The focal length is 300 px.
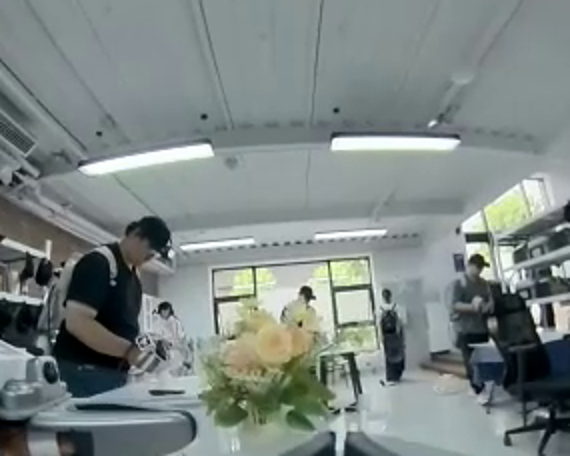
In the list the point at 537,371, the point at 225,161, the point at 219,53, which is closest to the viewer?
the point at 537,371

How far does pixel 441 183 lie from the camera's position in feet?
12.738

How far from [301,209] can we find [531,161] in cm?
325.4

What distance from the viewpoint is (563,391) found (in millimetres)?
1082

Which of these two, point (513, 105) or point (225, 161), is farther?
point (225, 161)

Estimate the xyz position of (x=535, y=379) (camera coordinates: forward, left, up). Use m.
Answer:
(1.378, -1.627, -0.954)

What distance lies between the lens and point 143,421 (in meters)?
0.164

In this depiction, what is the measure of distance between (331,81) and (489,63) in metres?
1.293

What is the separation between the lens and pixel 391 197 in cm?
432.6

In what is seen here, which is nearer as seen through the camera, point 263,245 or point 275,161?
point 275,161

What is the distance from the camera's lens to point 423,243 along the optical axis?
474.6 centimetres

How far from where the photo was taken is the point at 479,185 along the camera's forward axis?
12.761 feet

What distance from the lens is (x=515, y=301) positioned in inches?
73.12

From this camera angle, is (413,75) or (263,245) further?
(263,245)

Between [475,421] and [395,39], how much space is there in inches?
123.43

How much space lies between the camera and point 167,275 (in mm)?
5127

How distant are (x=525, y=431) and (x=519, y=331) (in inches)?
29.47

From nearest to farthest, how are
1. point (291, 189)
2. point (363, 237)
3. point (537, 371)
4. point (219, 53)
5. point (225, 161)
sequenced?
1. point (537, 371)
2. point (219, 53)
3. point (225, 161)
4. point (291, 189)
5. point (363, 237)

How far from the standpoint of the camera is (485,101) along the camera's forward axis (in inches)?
94.45

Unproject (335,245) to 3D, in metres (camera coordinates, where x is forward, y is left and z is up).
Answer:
(4.877, -0.809, -0.269)

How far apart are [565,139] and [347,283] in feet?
11.878

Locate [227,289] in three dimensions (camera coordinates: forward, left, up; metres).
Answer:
(4.916, 0.970, -0.979)

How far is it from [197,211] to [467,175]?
151.92 inches
